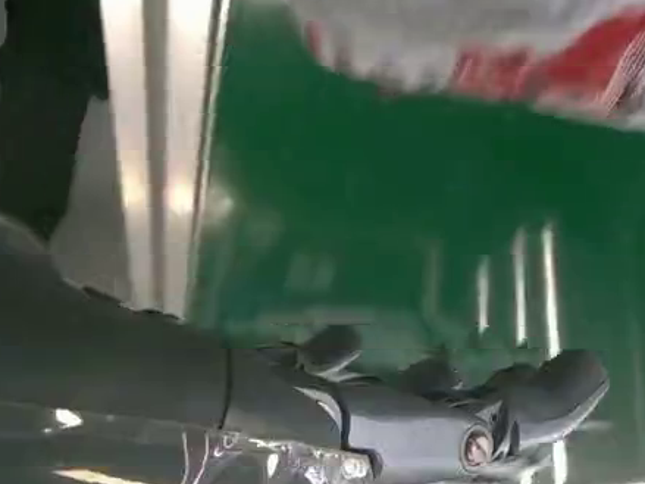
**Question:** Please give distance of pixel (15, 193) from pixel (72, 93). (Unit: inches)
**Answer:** roughly 6.0in

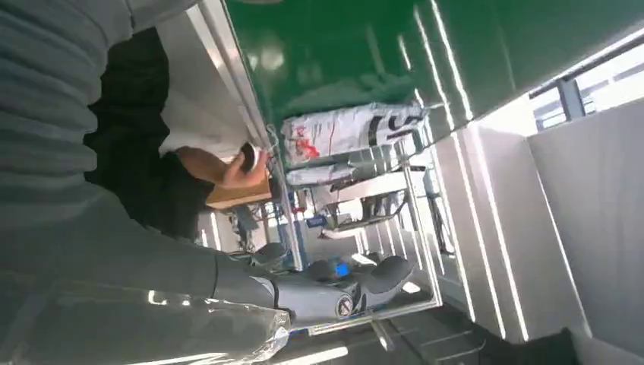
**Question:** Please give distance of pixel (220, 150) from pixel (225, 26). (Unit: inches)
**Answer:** roughly 26.9in

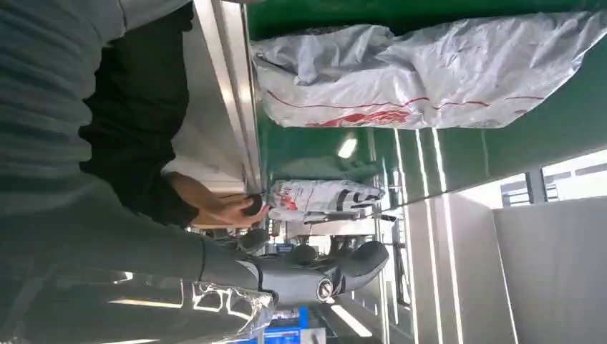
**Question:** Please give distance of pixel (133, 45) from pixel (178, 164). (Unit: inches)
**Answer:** roughly 18.0in

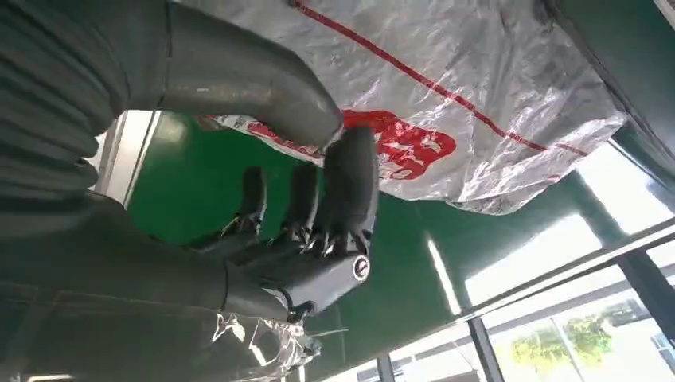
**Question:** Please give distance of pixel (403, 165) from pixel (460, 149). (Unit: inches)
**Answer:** roughly 1.7in

